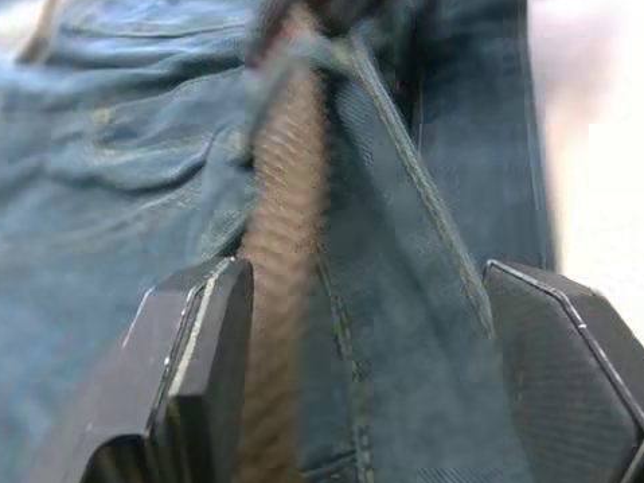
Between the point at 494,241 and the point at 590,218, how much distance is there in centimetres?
3.1

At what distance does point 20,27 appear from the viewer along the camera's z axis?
0.432 meters

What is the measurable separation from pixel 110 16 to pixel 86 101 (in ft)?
0.349

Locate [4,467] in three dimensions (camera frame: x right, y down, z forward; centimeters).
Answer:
(-11.5, 8.2, 18.4)

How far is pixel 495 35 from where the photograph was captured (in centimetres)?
22.2

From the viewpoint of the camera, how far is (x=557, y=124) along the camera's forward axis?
0.184 meters

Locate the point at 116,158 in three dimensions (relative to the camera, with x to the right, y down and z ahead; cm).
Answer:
(-10.3, -4.2, 26.7)

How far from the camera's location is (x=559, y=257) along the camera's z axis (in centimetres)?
15.7

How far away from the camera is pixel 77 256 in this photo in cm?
23.8

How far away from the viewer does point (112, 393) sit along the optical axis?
0.061 m

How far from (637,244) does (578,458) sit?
10.3 cm

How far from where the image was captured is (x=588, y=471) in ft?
0.215

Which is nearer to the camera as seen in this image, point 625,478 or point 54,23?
point 625,478

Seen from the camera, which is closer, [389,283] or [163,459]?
[163,459]

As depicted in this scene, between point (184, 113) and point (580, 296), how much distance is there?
226mm

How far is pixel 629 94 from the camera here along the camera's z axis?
7.04 inches

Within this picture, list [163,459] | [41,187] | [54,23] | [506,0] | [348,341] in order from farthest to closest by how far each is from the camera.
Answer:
[54,23]
[41,187]
[506,0]
[348,341]
[163,459]

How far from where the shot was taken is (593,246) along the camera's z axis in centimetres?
15.4

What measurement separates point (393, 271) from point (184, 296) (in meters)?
0.127

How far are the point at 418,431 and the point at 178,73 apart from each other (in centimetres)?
22.2

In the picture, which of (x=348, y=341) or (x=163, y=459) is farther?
(x=348, y=341)

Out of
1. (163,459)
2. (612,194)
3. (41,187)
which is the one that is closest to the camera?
(163,459)

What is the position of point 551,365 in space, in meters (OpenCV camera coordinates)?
(0.033, 0.018, 0.075)
